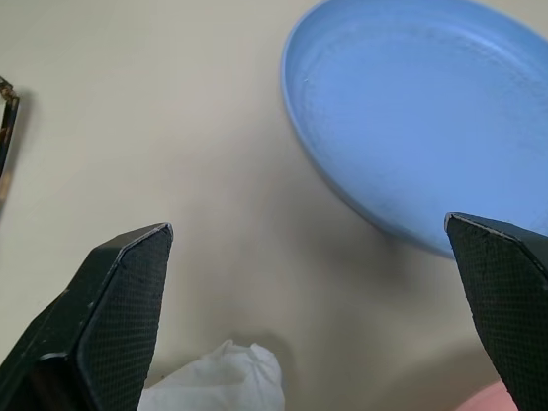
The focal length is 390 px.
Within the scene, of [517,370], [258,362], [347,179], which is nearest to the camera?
[517,370]

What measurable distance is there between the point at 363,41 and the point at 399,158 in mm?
93

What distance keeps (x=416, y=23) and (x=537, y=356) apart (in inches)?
9.79

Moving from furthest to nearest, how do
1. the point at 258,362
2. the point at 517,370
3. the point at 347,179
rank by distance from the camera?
the point at 347,179, the point at 258,362, the point at 517,370

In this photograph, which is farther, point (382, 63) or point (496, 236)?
point (382, 63)

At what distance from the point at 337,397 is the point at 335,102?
0.493ft

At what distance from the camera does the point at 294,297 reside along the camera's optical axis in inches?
6.39

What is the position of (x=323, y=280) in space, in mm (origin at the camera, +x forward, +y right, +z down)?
(168, 21, 32)

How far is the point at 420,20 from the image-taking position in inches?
10.24

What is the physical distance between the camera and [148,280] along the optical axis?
0.277ft

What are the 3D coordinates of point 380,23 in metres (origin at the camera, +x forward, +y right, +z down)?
(0.258, 0.070, -0.121)

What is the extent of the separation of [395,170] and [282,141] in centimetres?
6.0

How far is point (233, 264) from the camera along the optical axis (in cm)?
16.6

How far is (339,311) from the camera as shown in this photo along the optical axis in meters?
0.16

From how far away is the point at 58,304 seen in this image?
0.06m

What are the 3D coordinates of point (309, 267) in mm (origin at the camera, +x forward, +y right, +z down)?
(170, 15, 27)

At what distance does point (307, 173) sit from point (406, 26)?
0.471 feet

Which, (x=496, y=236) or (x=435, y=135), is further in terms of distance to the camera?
(x=435, y=135)

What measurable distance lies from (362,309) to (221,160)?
0.10 meters

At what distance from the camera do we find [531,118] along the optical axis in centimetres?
24.2

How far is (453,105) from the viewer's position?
0.24m

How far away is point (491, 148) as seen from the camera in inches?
8.88
